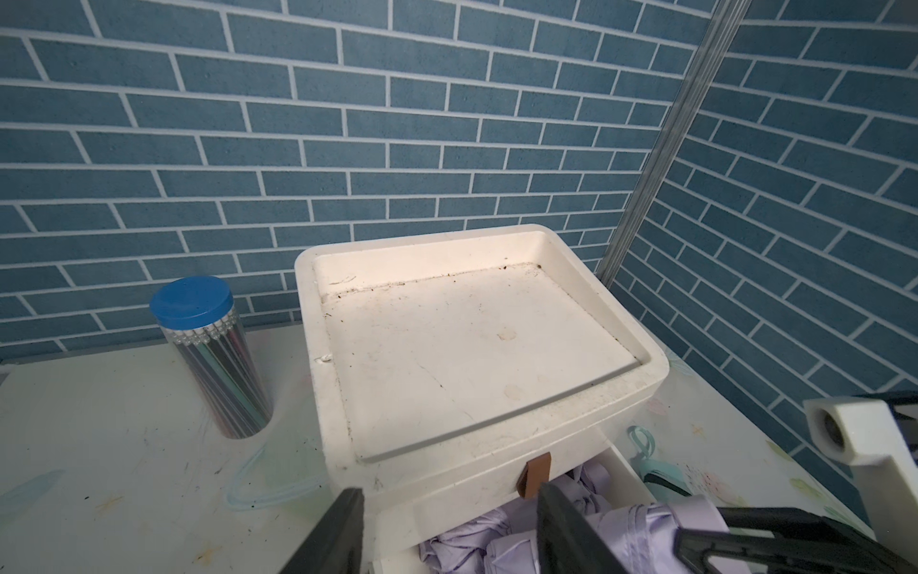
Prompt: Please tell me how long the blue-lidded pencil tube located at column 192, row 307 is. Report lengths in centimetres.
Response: The actual length of the blue-lidded pencil tube located at column 192, row 307 is close to 20.7 centimetres.

